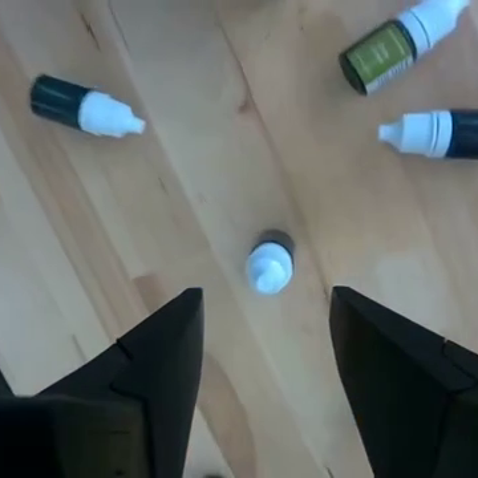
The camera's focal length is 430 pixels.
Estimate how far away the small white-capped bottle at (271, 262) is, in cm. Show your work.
Physical span: about 1.7 cm
Endpoints: (250, 252), (292, 273)
Apparent span = sqrt((292 - 250)^2 + (273 - 252)^2) = 47 px
Depth = focal length * physical span / apparent span = 430 * 1.7 / 47 = 15.6 cm
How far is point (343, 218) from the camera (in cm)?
18.7
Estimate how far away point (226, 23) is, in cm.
17.9
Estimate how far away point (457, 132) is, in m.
0.16
